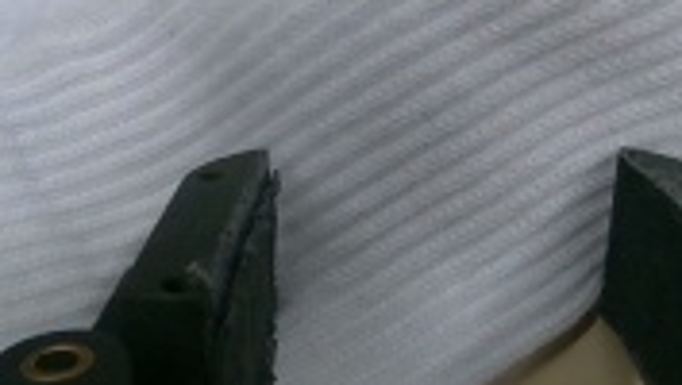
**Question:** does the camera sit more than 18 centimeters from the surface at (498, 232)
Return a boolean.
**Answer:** False

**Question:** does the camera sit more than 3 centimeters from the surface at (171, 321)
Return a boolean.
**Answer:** True

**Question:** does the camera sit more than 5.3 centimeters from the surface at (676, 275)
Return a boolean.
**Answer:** True

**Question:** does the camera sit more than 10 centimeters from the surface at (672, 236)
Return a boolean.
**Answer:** False

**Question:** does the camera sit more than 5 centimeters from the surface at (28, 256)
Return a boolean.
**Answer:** True

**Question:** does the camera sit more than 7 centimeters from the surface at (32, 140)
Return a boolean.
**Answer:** True

